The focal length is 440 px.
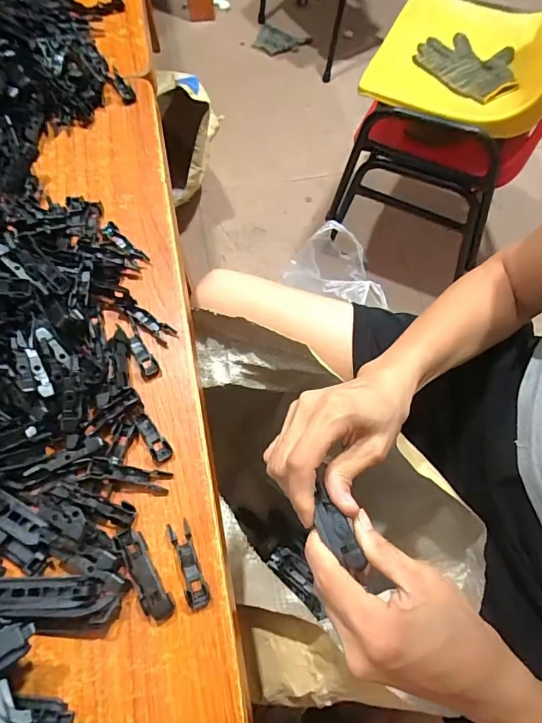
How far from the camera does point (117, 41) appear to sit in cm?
53.7

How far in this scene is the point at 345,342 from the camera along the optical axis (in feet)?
1.517

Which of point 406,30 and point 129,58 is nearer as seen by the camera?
point 129,58

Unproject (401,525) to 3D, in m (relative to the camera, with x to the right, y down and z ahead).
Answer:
(0.133, 0.166, 0.429)

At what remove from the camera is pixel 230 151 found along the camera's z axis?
1347mm

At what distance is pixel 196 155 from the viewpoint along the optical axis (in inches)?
42.00

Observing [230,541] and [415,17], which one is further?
[415,17]

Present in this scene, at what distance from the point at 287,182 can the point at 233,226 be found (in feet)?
0.766

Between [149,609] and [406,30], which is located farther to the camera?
[406,30]

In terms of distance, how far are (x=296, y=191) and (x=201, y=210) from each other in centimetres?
28.3

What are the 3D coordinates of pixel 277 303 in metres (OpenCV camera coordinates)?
(0.009, -0.061, 0.485)

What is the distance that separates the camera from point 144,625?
0.278 m

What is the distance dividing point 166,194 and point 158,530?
0.305m

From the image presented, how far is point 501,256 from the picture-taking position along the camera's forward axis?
39.0cm

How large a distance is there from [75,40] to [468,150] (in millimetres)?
690

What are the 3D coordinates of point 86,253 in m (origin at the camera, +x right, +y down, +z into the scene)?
(-0.151, -0.088, 0.388)

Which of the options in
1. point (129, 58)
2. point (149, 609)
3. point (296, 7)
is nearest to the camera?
point (149, 609)

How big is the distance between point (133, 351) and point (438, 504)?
30.1 cm

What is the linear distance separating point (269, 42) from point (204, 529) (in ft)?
5.876

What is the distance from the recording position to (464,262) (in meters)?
0.986

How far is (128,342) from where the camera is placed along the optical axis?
1.176 feet

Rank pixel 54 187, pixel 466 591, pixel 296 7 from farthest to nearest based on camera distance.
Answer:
1. pixel 296 7
2. pixel 54 187
3. pixel 466 591

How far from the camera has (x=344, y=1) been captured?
146.4cm
